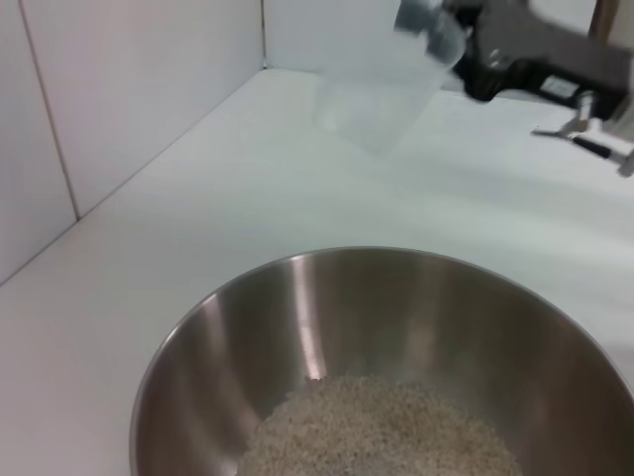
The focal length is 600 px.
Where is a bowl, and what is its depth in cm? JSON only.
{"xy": [434, 321], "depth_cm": 36.4}
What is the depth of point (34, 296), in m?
0.46
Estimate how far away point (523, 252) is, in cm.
49.4
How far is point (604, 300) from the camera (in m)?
0.45
